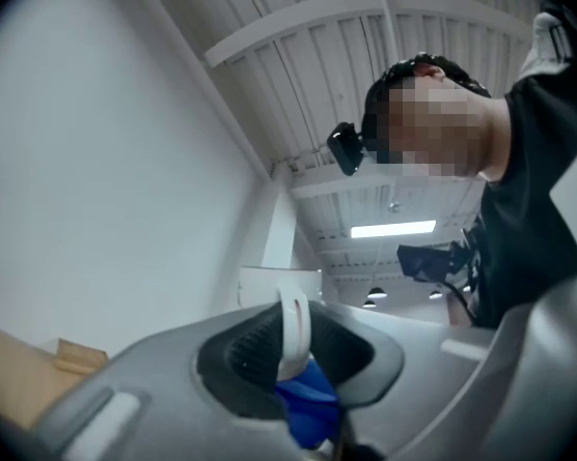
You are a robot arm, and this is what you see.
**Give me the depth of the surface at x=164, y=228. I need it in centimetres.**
71.0 cm

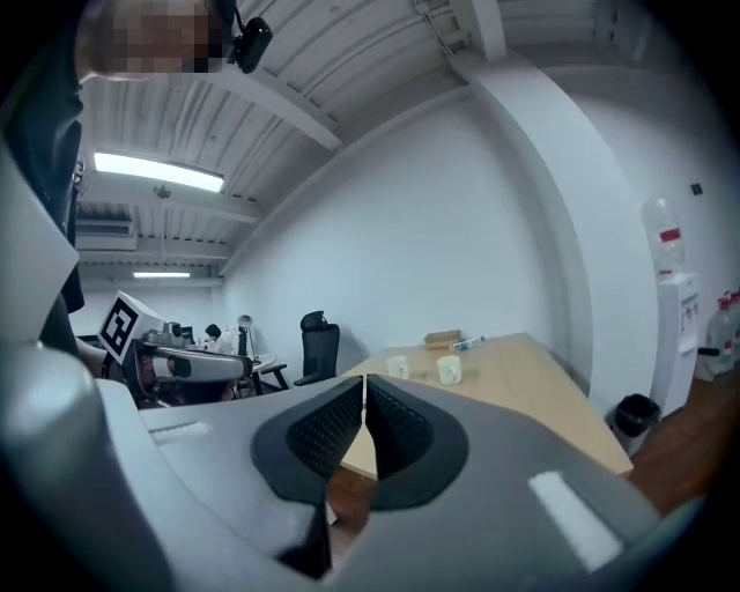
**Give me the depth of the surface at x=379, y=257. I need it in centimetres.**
133.1 cm

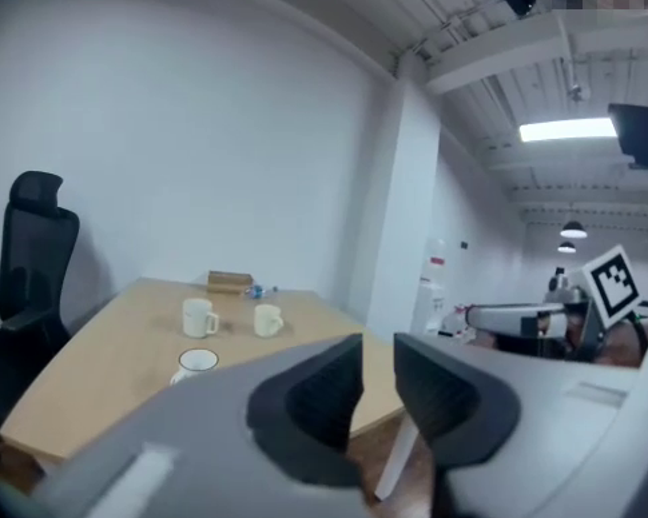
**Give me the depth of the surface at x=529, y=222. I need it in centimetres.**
322.2 cm

